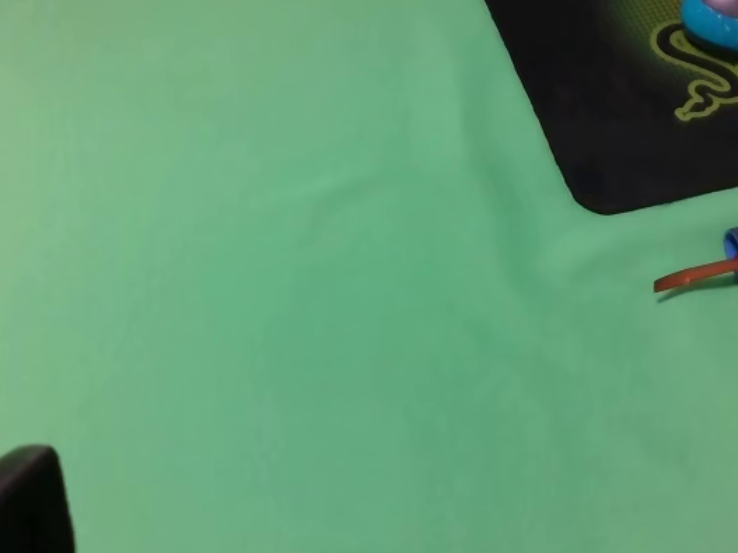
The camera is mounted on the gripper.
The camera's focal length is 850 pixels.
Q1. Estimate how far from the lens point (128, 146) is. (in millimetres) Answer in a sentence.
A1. The estimated depth of point (128, 146) from the camera is 464 mm.

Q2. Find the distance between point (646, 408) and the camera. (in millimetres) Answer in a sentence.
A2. The estimated depth of point (646, 408) from the camera is 376 mm.

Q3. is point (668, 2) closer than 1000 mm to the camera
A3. yes

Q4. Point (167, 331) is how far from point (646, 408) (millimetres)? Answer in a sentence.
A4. A straight line from point (646, 408) to point (167, 331) would be 221 mm long.

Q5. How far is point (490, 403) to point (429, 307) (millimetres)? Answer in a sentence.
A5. As the crow flies, point (490, 403) to point (429, 307) is 56 mm.

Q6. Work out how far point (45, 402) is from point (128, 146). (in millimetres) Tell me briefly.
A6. Straight-line distance, point (45, 402) to point (128, 146): 151 mm.

